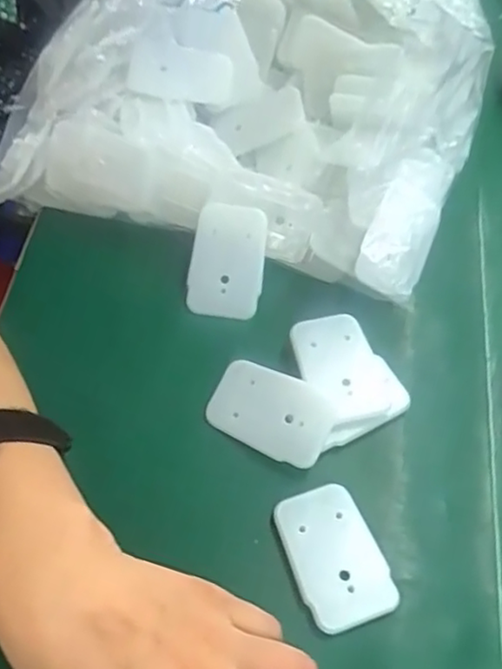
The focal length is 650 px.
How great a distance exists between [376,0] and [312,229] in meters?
0.175

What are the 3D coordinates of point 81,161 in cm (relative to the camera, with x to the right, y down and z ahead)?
(-10.5, -10.5, 40.9)

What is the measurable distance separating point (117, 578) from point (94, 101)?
29.9 cm

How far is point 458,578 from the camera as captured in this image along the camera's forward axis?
0.321 meters

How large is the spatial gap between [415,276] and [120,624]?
270mm

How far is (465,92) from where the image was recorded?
43.0cm

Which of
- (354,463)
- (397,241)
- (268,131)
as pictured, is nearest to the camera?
(354,463)

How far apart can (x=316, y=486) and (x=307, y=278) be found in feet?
0.457

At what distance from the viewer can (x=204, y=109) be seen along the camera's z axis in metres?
0.451

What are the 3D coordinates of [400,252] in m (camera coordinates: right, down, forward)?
(0.090, -0.047, 0.399)

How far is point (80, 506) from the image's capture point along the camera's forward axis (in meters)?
0.268

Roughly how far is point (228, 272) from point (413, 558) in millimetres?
194

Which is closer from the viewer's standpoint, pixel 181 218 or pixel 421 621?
pixel 421 621

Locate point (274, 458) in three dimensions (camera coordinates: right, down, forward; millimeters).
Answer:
(12, 68, 350)

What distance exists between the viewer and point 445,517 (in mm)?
338

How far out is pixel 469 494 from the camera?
1.137ft

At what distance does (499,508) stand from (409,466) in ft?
0.173

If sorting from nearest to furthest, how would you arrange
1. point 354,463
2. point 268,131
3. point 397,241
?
1. point 354,463
2. point 397,241
3. point 268,131

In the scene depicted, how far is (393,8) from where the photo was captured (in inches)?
17.80

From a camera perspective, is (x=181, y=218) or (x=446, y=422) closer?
(x=446, y=422)

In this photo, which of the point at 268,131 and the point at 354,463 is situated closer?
the point at 354,463

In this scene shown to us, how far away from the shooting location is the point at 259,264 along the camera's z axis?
401mm

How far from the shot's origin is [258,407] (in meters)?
0.357
